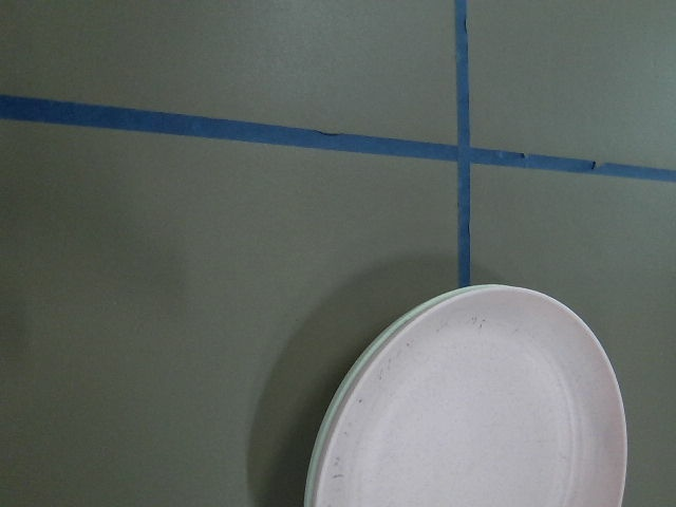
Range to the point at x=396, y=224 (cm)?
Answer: 28.8 cm from the camera.
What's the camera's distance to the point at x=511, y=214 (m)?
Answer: Maybe 0.327 m.
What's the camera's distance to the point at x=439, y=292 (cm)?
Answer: Close to 30.2 cm.
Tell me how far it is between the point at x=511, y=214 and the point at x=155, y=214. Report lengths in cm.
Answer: Around 22.4 cm, point to point.
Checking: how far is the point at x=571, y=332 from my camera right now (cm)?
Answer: It's about 30.8 cm away.
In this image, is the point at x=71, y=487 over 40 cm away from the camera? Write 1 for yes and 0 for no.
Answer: 0
